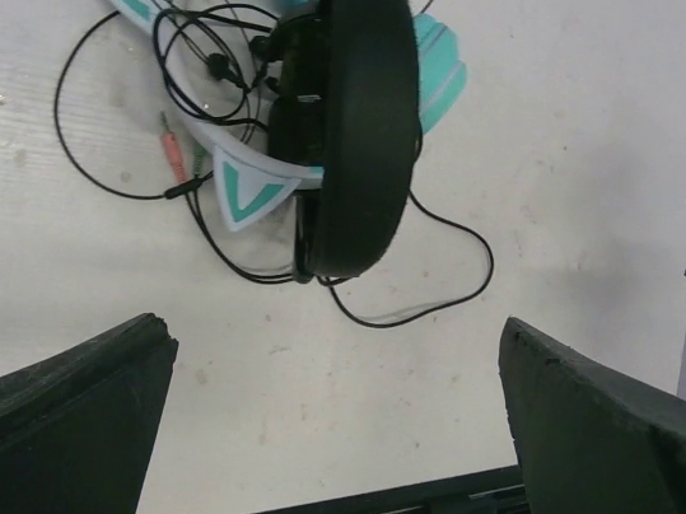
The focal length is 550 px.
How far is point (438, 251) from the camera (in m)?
0.492
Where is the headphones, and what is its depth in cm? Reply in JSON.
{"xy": [369, 84], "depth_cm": 22.1}
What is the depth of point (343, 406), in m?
0.454
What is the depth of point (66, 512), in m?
0.096
